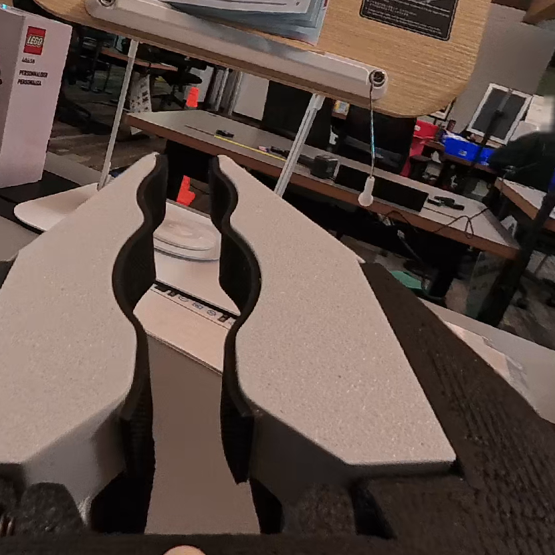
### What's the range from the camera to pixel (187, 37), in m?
0.332 m

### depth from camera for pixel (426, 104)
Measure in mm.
398 mm

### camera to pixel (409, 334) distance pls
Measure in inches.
3.4 in

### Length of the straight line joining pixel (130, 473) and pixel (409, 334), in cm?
15.3 cm

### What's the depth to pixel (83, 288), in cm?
8.7 cm

